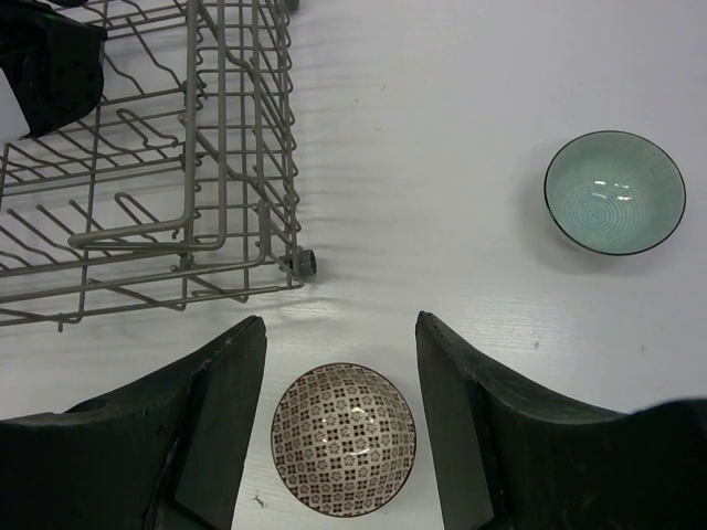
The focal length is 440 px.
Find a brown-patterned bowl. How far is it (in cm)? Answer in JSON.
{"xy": [345, 441], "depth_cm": 37.7}
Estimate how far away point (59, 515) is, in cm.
5.2
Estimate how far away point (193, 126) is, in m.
0.211
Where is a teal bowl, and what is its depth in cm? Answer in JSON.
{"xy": [614, 188], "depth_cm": 39.7}
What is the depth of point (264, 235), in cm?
28.2
